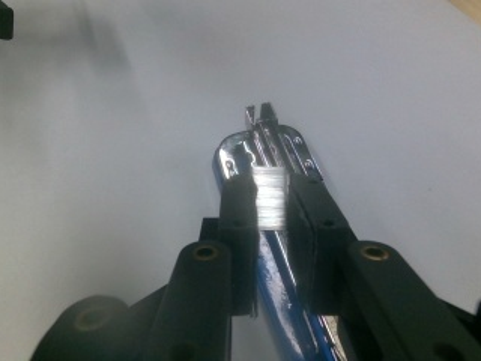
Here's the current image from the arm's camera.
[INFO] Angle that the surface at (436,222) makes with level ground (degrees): 0 deg
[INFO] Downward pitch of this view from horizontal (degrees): 57 deg
